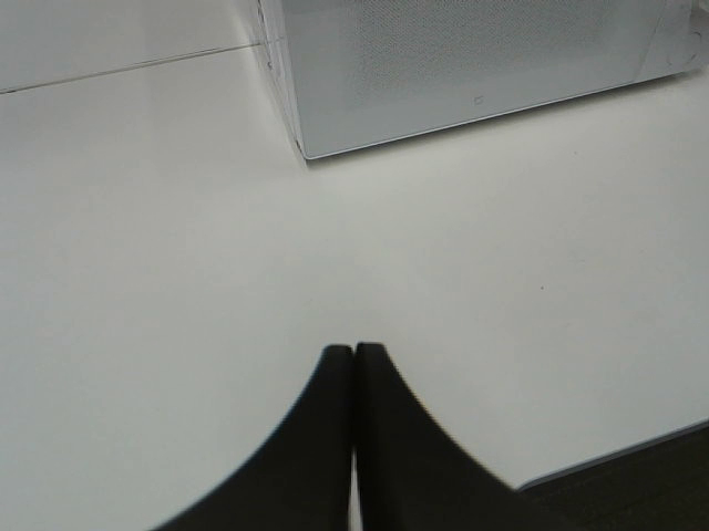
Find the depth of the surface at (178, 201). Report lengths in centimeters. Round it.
It's about 51 centimeters away.
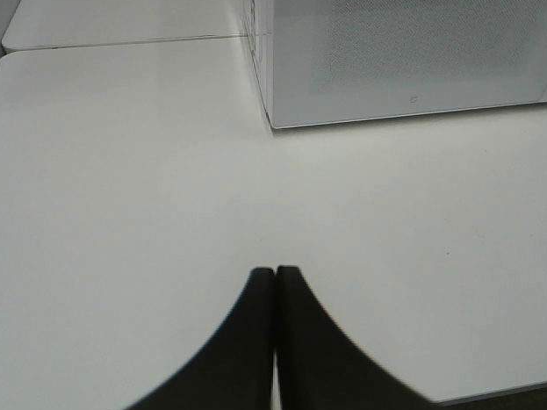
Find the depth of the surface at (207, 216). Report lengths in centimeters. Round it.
It's about 45 centimeters away.
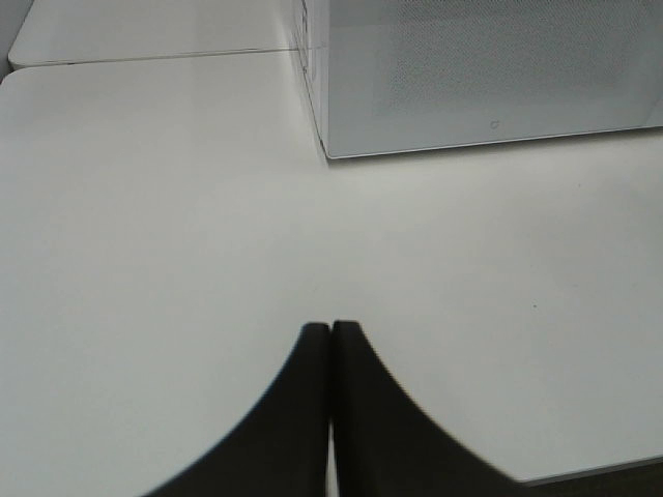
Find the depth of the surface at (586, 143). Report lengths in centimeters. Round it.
It's about 56 centimeters away.
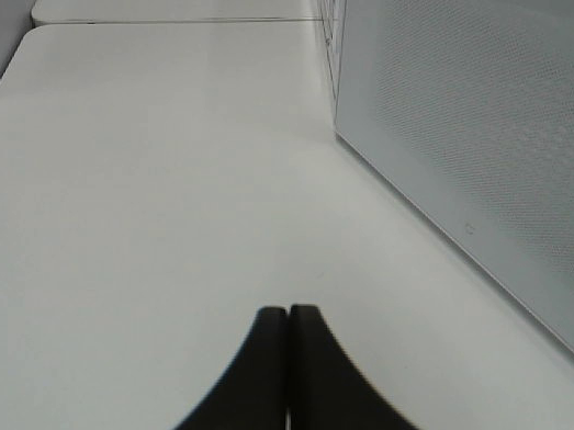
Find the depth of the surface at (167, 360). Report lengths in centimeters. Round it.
It's about 38 centimeters away.
